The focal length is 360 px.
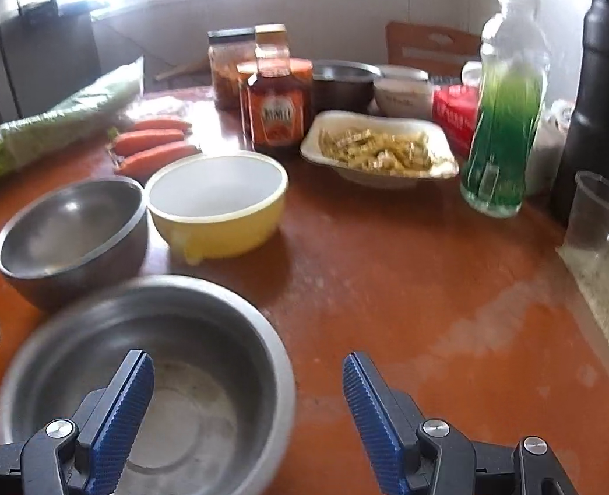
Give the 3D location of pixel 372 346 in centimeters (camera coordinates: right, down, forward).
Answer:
(4.3, 6.0, 21.3)

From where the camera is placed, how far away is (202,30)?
3.966 ft

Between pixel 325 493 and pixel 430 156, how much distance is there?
13.96 inches

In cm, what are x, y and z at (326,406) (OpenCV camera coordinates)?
(1.4, 8.5, 18.1)

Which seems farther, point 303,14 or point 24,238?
point 303,14

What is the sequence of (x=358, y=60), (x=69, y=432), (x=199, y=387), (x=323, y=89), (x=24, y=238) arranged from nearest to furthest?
(x=69, y=432) < (x=199, y=387) < (x=24, y=238) < (x=323, y=89) < (x=358, y=60)

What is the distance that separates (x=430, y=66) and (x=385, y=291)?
3.754 ft

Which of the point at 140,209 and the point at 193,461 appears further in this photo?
the point at 140,209

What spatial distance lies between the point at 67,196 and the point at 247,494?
0.254 metres

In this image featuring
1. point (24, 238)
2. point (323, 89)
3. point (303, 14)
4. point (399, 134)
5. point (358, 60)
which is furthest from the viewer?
point (358, 60)

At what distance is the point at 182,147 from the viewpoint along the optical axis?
0.377 meters

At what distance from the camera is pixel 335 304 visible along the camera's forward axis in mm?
240

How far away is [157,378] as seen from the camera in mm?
183

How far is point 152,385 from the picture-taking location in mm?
107

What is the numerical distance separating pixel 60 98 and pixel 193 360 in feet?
4.186

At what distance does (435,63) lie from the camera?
1091 mm

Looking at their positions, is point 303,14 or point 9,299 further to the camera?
point 303,14

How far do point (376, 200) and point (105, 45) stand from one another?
1.463m

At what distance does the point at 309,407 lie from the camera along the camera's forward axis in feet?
0.592

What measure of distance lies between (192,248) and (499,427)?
0.226 metres

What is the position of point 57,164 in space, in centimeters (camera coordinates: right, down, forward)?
(-36.8, -13.2, 44.4)

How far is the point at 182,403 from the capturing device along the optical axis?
17.5cm

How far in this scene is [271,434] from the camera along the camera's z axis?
0.126 metres
